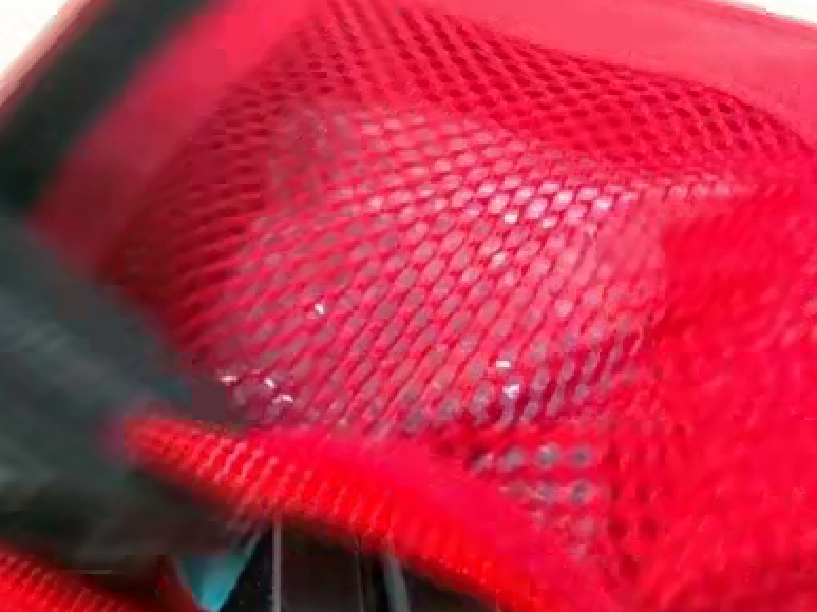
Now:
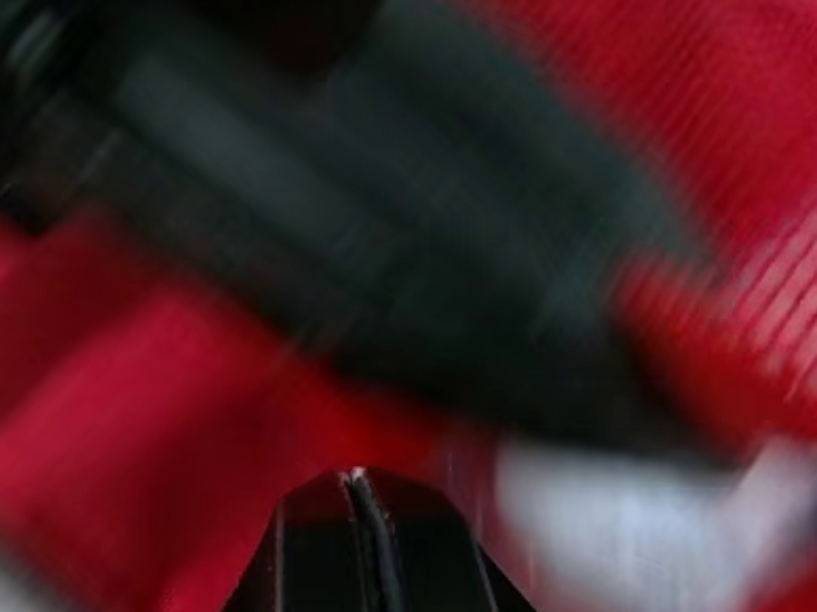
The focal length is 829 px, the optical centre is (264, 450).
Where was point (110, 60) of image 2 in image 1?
moved
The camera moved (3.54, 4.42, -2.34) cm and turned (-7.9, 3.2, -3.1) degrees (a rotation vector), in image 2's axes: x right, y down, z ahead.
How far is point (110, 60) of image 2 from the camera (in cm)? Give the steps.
In image 1: it moved, so can't triangulate
Depth ≈ 7.3 cm
